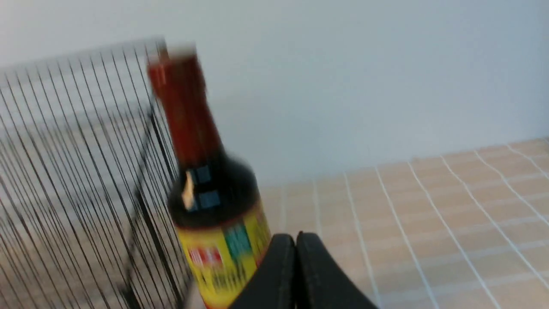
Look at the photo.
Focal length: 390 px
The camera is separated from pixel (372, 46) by 0.537 m.
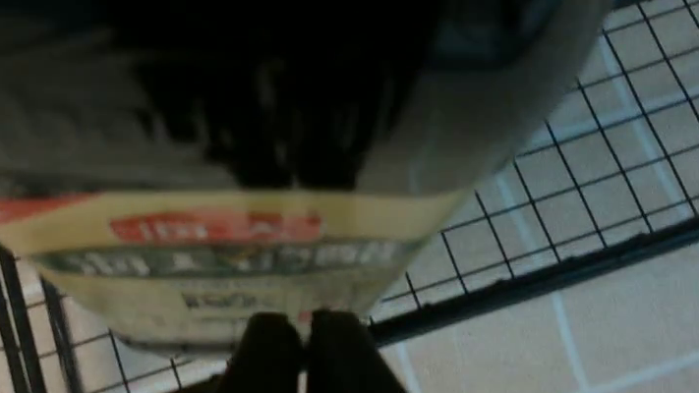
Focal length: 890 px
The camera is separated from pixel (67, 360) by 0.256 m.
